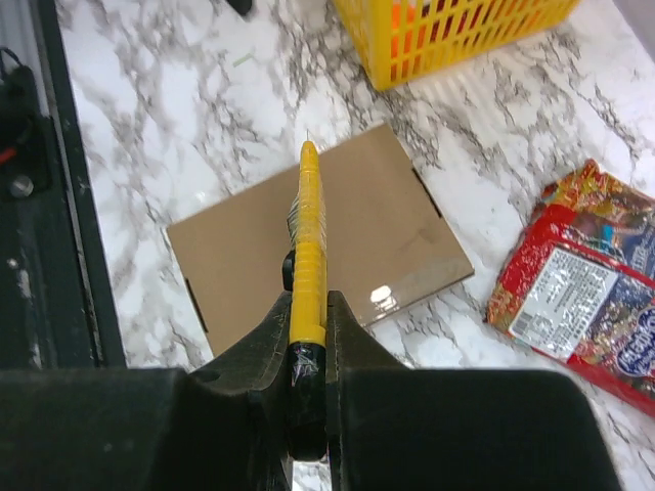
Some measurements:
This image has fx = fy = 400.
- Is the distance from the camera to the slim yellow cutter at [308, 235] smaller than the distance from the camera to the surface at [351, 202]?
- yes
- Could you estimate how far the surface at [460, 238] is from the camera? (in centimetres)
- 45.3 centimetres
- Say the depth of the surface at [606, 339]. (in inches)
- 14.8 inches
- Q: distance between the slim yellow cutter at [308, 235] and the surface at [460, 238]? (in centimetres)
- 36.0 centimetres
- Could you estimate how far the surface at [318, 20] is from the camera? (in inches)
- 21.3 inches
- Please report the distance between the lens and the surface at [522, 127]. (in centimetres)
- 47.7 centimetres
